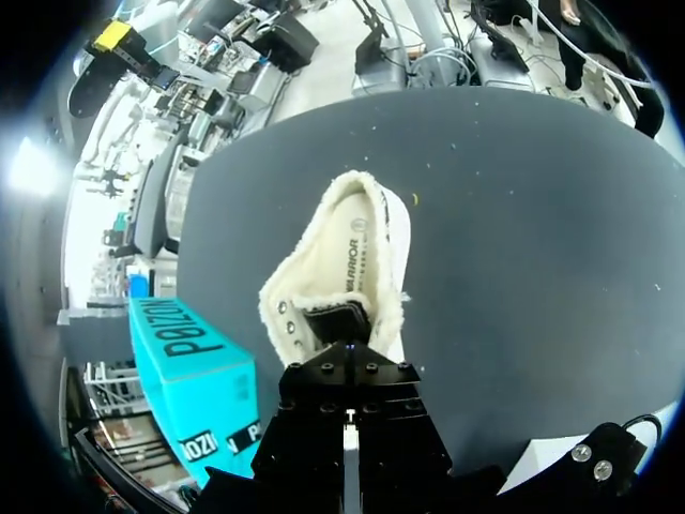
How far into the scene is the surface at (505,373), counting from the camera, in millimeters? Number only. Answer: 151
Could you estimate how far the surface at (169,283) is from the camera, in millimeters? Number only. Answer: 993
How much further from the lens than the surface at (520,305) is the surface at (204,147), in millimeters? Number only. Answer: 1972
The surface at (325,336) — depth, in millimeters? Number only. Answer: 139
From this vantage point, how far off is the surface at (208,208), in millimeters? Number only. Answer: 417
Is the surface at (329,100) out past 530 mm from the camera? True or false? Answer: true
